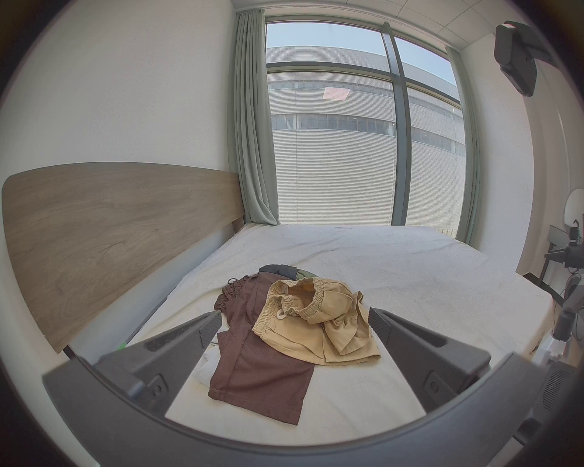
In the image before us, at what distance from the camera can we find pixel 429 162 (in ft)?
4.135

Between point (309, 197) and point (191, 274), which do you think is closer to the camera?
point (191, 274)

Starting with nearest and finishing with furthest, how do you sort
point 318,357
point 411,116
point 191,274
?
point 318,357
point 191,274
point 411,116

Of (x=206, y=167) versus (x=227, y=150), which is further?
(x=227, y=150)

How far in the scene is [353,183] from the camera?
1475 millimetres

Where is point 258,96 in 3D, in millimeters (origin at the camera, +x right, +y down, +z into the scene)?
(-287, -1179, 1067)

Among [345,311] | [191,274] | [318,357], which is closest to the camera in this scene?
[318,357]

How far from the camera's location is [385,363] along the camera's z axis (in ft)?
0.872

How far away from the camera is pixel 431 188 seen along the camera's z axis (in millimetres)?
1333

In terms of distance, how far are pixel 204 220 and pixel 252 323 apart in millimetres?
665

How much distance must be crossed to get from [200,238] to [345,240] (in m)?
0.893

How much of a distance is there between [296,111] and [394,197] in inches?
52.74

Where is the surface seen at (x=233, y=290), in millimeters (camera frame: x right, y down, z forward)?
(-195, 189, 490)

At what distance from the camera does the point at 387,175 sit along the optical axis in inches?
56.93

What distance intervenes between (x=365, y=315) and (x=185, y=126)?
1.147m

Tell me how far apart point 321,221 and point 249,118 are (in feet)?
3.801

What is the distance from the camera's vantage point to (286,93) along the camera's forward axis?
48.03 inches

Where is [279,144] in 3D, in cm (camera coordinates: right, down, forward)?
(-11.4, -83.7, 136.3)

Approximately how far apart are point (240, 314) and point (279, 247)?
1.832 feet

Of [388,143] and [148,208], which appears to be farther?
[388,143]

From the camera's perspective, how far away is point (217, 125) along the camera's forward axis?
99.6 centimetres

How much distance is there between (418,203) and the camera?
1.393 meters

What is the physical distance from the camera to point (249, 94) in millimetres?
1051
